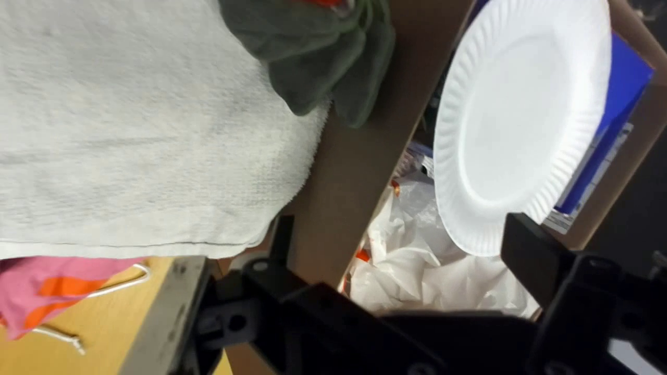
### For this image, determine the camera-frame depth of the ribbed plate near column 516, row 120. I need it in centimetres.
33.2cm or so.

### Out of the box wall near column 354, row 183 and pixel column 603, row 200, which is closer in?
It's the box wall near column 354, row 183.

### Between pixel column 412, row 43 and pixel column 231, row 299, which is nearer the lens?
Pixel column 231, row 299 is nearer.

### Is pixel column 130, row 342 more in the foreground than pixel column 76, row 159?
no

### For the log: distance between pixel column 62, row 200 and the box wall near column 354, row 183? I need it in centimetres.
They're about 20.9cm apart.

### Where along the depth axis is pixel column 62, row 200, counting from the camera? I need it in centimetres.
The camera is 26.9cm from pixel column 62, row 200.

